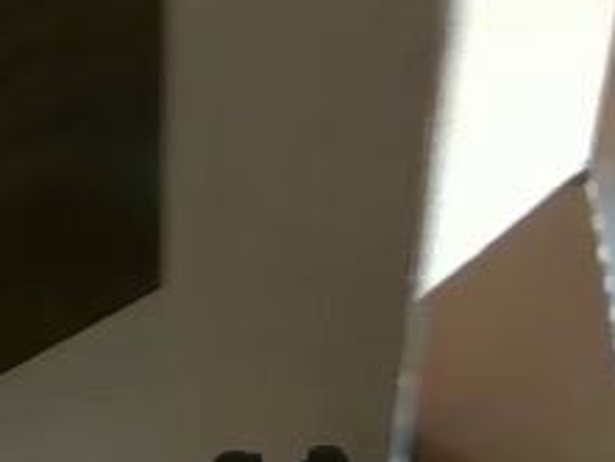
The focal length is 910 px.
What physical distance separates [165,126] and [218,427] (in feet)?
0.561

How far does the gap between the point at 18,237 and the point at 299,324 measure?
5.54 inches

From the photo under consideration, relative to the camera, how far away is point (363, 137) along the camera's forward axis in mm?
98

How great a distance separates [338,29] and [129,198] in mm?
174

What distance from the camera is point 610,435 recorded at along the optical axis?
0.990ft

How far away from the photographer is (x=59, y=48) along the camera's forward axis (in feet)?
0.798

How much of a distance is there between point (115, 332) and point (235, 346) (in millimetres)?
135

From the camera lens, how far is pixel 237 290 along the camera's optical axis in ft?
0.362

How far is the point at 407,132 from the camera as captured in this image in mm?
96

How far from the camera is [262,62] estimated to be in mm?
100

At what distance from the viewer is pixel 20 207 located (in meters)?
0.230

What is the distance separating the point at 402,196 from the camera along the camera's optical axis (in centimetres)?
9.8

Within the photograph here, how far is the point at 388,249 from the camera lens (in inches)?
3.97

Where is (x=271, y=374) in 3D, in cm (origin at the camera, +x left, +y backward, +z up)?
(0.5, -11.2, -1.7)

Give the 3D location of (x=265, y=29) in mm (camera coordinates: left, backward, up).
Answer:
(5, -99, 22)

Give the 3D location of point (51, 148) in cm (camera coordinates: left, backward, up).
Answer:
(6.9, -23.9, 2.2)
